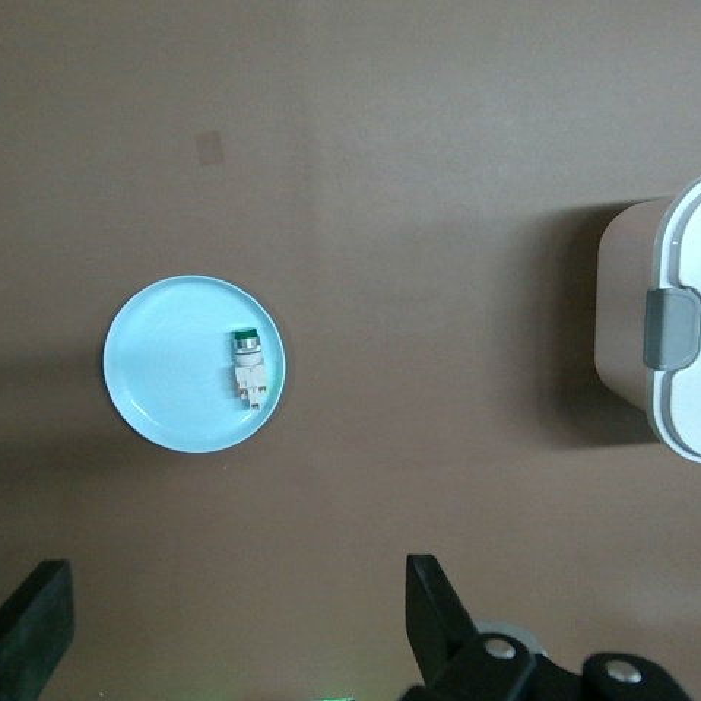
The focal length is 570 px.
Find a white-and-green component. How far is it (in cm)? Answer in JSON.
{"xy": [250, 365], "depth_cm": 55.9}
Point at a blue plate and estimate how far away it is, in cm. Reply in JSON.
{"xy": [156, 365], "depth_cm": 58.8}
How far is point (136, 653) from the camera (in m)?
0.66
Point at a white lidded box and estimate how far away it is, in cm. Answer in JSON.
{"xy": [700, 263], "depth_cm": 42.8}
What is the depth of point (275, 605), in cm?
65.0
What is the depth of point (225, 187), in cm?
55.6
